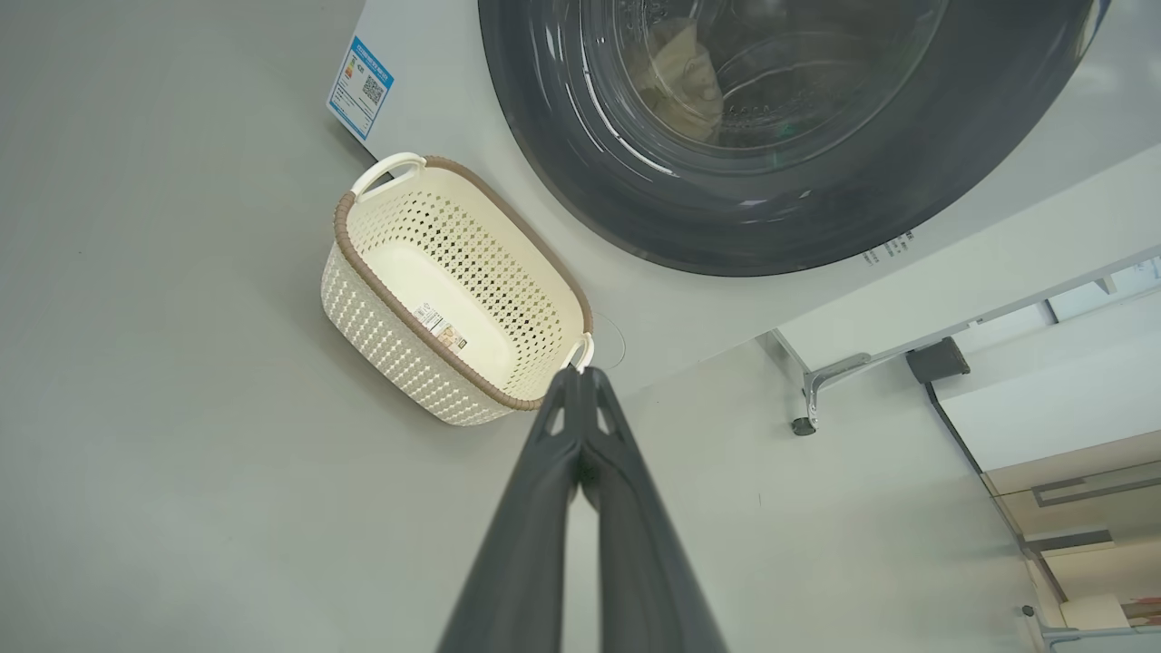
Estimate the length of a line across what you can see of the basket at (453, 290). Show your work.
Physical size ≈ 24.4 cm
Endpoints: (377, 367), (523, 221)
Size in pixels = √((523 - 377)² + (367 - 221)²) = 206 px
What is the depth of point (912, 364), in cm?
319.5
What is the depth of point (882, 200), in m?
0.375
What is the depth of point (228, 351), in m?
0.401
